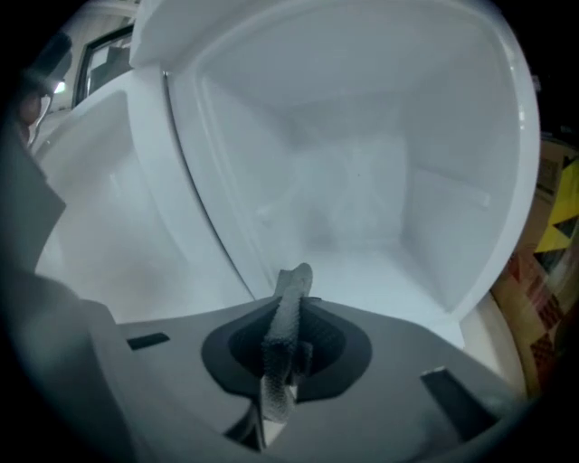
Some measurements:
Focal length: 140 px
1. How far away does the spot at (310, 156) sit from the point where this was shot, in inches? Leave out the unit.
8.3
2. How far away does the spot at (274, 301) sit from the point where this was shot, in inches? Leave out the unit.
3.7
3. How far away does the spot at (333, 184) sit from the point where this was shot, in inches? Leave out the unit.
8.7
